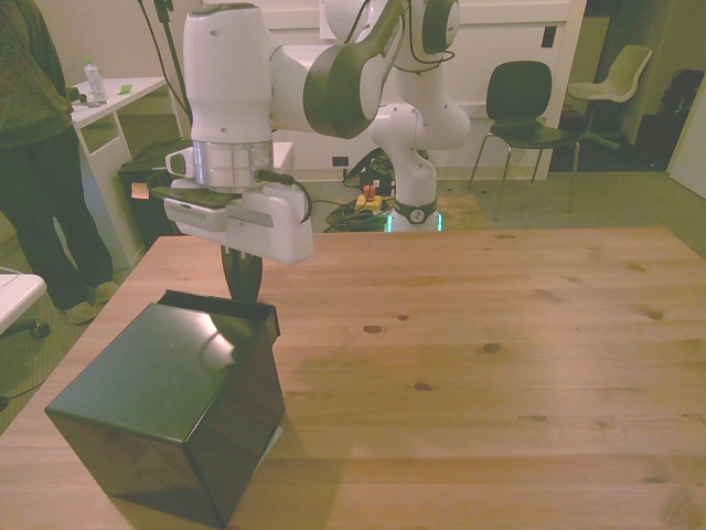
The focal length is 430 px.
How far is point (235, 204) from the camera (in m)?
0.483
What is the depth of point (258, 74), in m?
0.428
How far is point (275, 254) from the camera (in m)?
0.468
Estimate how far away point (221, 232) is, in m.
0.506
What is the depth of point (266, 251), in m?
0.474
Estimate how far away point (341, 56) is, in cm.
44.1
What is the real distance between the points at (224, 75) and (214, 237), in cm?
18.6
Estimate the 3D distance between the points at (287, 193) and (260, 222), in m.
0.045
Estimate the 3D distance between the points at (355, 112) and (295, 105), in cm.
6.9
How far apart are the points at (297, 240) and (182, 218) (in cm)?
17.8
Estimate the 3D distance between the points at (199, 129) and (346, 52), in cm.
17.0
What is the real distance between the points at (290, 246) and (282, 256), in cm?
1.7
